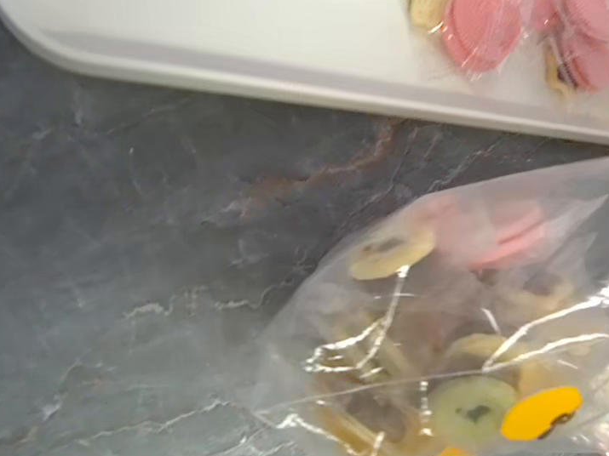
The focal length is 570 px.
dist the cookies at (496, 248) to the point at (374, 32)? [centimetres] ~15.1cm
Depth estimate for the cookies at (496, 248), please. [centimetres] ~16.3cm
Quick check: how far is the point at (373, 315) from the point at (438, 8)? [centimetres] ~18.0cm
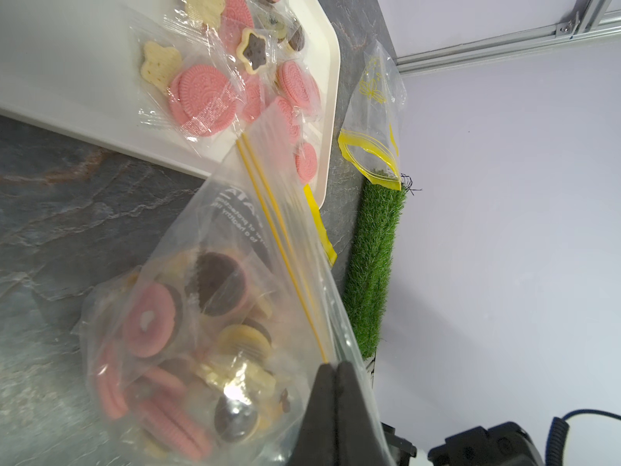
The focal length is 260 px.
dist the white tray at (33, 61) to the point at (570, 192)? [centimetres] ~79.8cm
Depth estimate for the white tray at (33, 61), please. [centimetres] ~13.7cm
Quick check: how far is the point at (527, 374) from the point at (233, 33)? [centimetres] ~78.0cm
